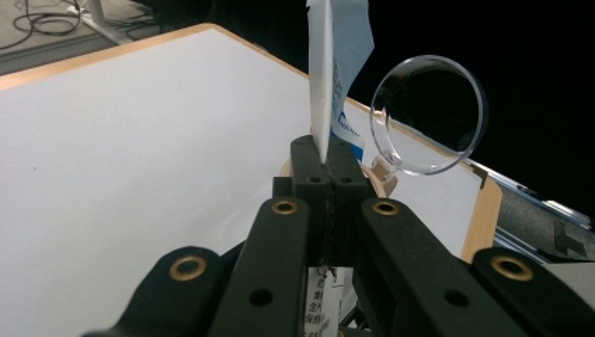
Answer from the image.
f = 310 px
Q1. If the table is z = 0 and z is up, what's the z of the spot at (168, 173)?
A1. 0.0 cm

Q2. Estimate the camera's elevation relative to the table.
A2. 25.0 cm

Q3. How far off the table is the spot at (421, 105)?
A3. 15.1 cm

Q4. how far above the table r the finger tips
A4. 17.9 cm

